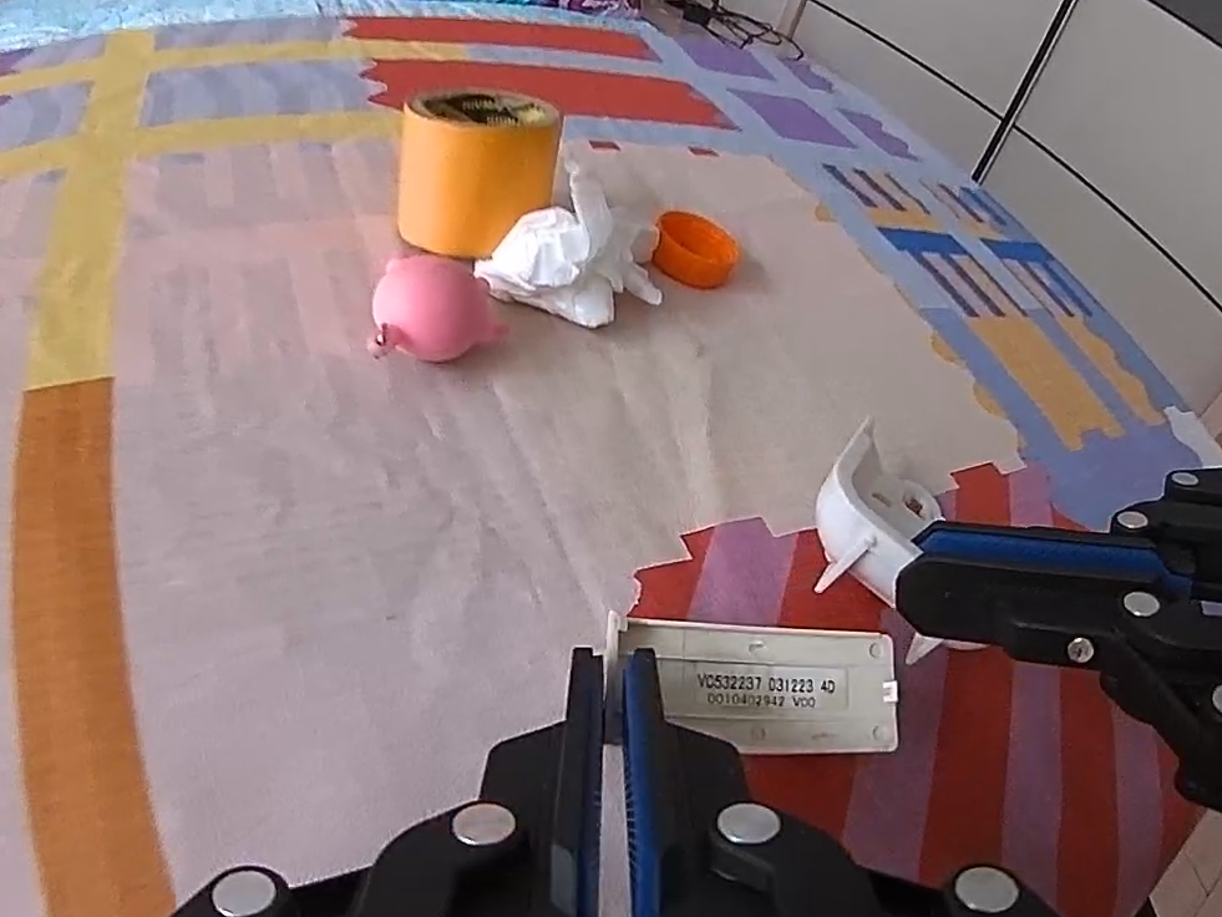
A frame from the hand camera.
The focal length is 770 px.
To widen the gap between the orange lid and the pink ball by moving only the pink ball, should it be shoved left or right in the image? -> left
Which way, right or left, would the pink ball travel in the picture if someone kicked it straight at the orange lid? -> right
